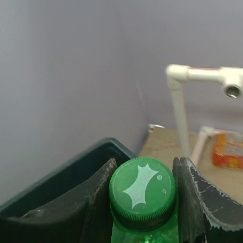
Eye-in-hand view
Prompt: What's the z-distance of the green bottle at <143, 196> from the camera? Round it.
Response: The range from the camera to the green bottle at <143, 196> is 10 cm.

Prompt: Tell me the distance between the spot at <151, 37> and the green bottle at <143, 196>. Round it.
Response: The vector from the spot at <151, 37> to the green bottle at <143, 196> has a length of 66 cm.

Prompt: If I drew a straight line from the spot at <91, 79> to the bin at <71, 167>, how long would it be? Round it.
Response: The Euclidean distance from the spot at <91, 79> to the bin at <71, 167> measures 28 cm.

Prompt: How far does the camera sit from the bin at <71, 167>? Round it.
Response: In this image, the depth of the bin at <71, 167> is roughly 46 cm.

